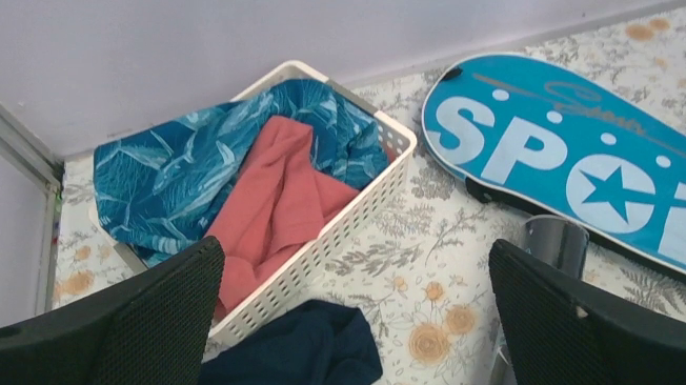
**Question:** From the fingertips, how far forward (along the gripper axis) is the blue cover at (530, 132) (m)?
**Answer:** The remaining forward travel before the fingers are even with the blue cover at (530, 132) is 0.317 m.

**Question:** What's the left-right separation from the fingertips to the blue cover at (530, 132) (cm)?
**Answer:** The horizontal offset in the image from the tool tip to the blue cover at (530, 132) is 20.0 cm right.

